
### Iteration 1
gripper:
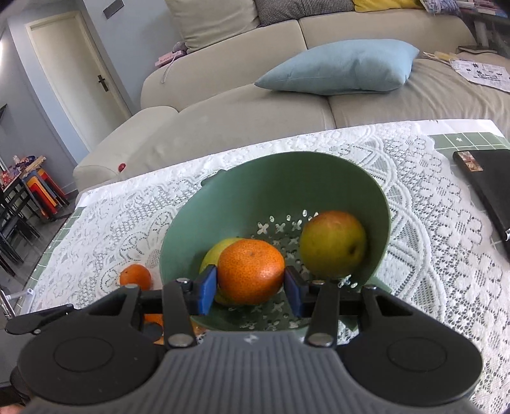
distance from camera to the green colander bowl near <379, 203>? 16.8 centimeters
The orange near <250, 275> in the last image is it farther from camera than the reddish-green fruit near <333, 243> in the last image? no

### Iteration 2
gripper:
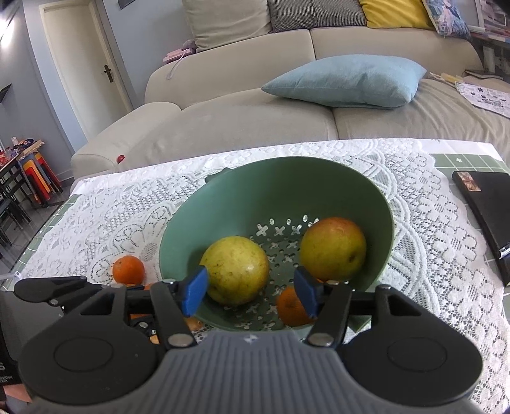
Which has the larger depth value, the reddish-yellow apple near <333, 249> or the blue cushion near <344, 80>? the blue cushion
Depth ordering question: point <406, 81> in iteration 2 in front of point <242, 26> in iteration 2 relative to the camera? yes

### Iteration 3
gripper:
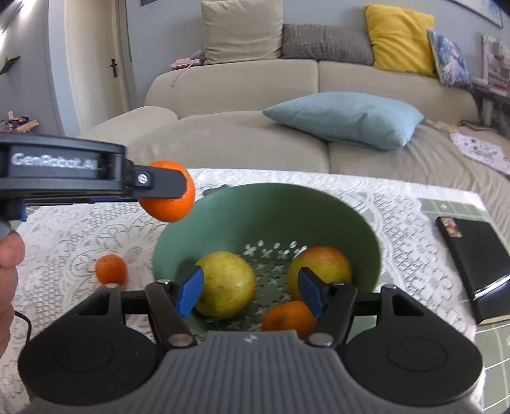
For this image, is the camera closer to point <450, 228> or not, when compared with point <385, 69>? yes

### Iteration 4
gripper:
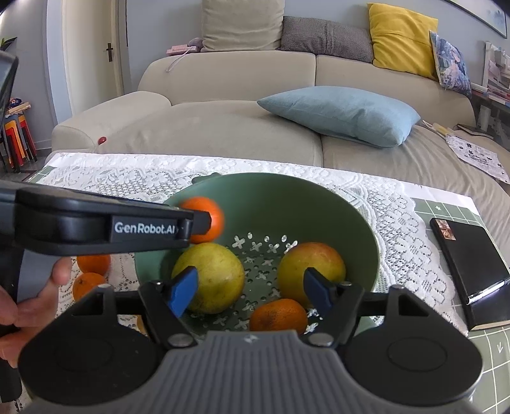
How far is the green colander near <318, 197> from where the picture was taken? 24.1 centimeters
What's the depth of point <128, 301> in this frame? 8.0 centimeters
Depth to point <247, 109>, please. 78.3 centimeters
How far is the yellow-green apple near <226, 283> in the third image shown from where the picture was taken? 19.6 centimeters

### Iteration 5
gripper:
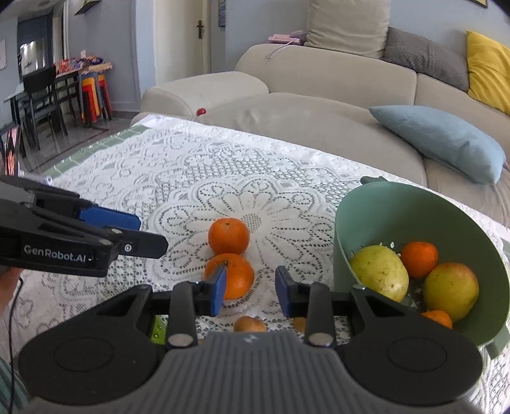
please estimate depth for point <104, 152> 47.2 centimeters
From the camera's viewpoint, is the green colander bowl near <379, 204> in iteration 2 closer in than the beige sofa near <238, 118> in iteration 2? yes
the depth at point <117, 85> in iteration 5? 202.6 centimeters
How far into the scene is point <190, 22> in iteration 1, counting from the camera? 93.1 centimeters
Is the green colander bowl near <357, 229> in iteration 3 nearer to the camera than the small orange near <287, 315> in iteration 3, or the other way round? the small orange
